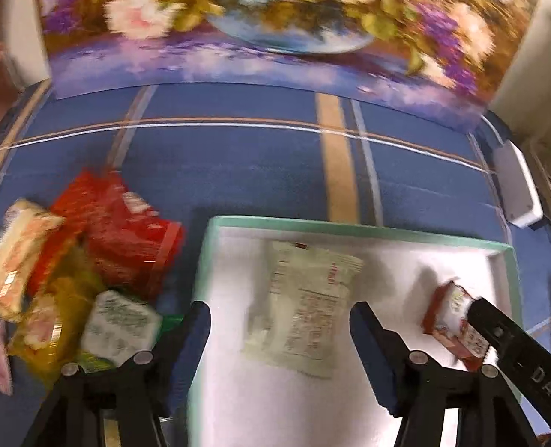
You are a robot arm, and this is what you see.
From this vantage point, how far off is the pale white-green snack packet located at (305, 309)? No need to be exact.
Answer:
Around 16 cm.
From this vantage point, how far off is the floral painted board located at (262, 18)? No need to be exact.
Answer:
Around 20 cm.
From this vantage point, how far off is pixel (172, 176)? No need to be exact.
Answer:
Around 21 cm.
From this vantage point, how far off is pixel (213, 184)? No need to be exact.
Answer:
Around 21 cm.
From this vantage point, how far off is pixel (175, 88)? No need to be exact.
Answer:
Around 26 cm.
From this vantage point, how far off is pixel (458, 110)? No need to be exact.
Answer:
Around 27 cm.
Would you say pixel (434, 381) is behind pixel (57, 253), depth-wise, from the camera's view?
Answer:
No.
Using depth, how far is the pale white-green snack packet located at (305, 309) from the floral painted board located at (262, 18)? No need to be exact.
Answer:
Around 26 cm.
